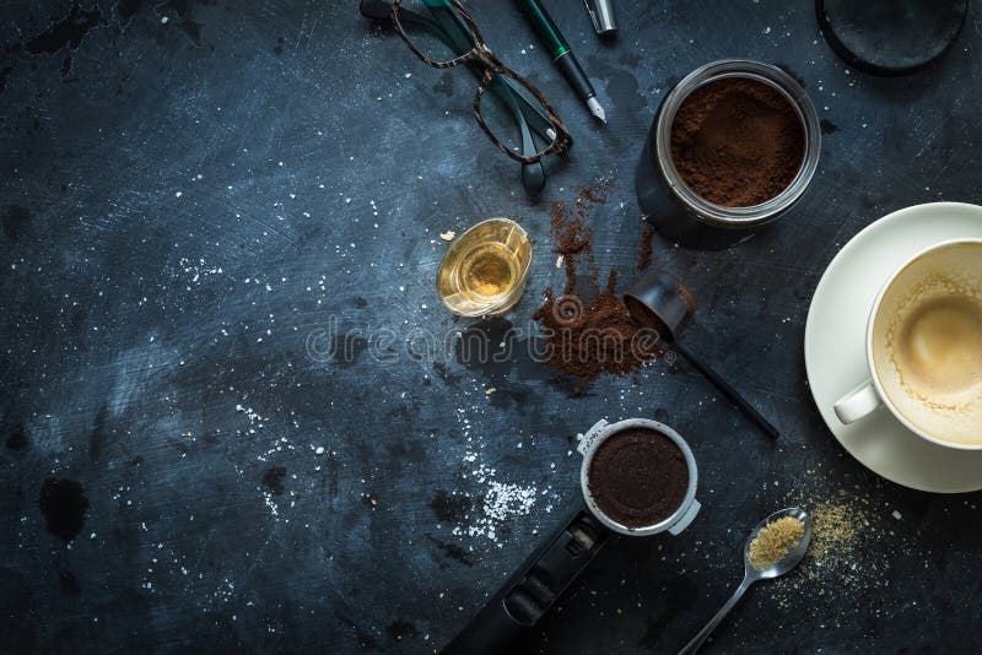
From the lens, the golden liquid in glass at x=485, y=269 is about 0.487 meters away.
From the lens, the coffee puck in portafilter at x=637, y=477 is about 0.448 meters away.
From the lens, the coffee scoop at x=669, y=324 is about 0.452 meters away.
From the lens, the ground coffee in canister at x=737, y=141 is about 0.442 meters away.
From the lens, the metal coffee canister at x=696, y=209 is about 0.437 meters away.
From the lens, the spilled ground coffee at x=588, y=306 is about 0.483 meters away.
